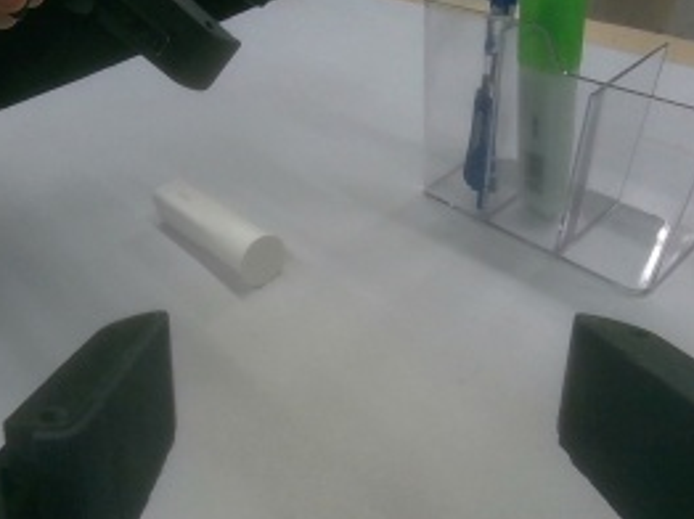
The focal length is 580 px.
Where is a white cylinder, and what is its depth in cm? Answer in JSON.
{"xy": [210, 226], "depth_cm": 28.2}
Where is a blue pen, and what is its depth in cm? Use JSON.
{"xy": [491, 70], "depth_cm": 23.8}
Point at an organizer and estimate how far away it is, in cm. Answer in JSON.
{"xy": [597, 176], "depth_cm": 22.8}
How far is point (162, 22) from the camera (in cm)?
17.5
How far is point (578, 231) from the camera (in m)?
0.250
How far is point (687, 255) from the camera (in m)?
0.261
